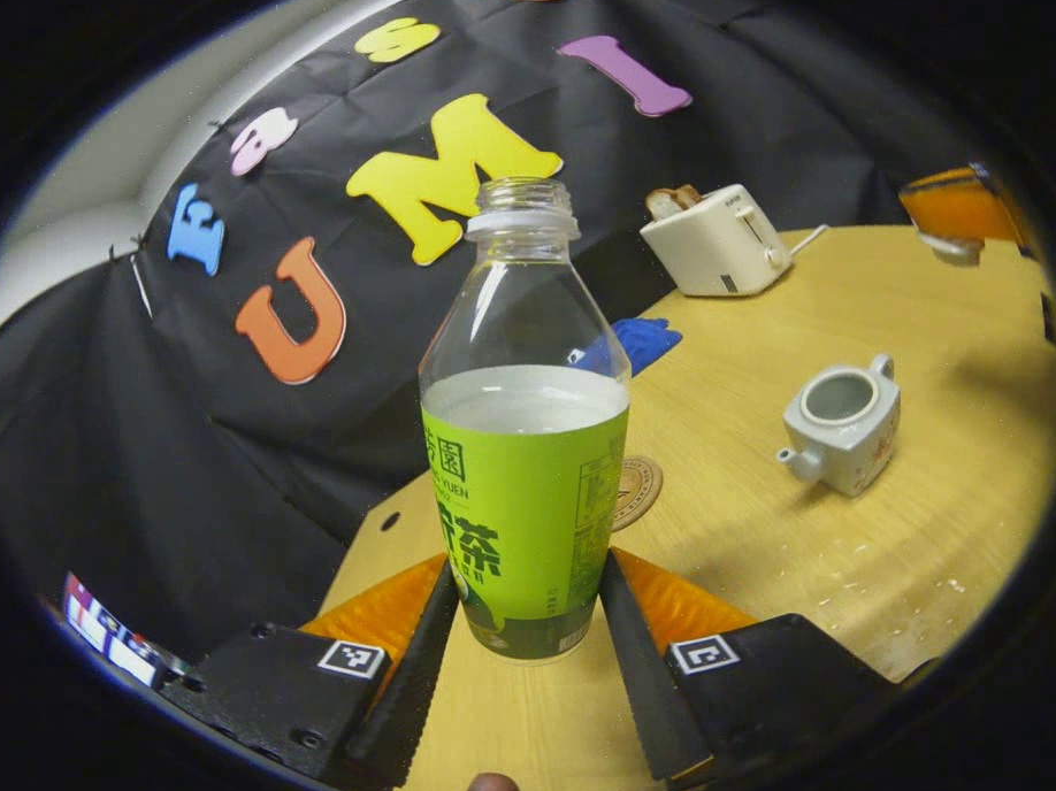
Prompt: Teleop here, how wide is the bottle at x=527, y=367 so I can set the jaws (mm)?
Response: 53 mm.

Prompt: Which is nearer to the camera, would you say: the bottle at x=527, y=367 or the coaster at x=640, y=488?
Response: The bottle.

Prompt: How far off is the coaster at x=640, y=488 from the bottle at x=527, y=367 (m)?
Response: 0.241 m.

